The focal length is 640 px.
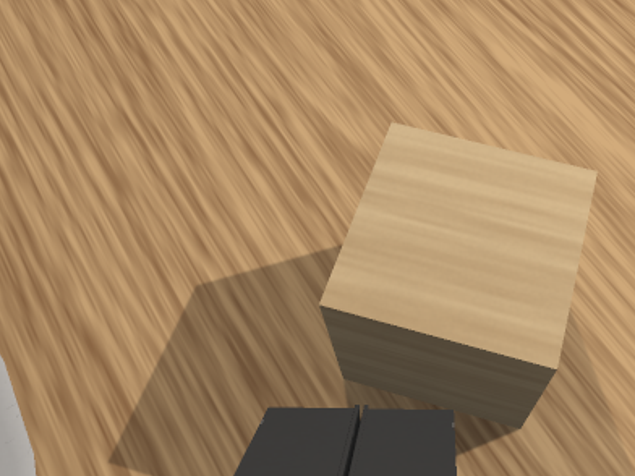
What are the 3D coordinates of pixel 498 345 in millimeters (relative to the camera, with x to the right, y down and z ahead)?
(27, 16, 92)

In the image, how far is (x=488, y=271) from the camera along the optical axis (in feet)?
0.324

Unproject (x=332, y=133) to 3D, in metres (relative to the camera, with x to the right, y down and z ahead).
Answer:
(0.004, -0.026, 0.164)

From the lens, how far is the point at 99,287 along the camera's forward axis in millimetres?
150

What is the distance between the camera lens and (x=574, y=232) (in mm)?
100

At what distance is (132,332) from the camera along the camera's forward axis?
14.4cm

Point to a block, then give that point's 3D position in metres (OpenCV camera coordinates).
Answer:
(459, 274), at (0.022, 0.006, 0.099)

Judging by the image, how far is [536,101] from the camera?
162 mm

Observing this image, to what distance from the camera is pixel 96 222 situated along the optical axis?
159 mm

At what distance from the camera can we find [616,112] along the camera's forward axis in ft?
0.514

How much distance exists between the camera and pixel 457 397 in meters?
0.117
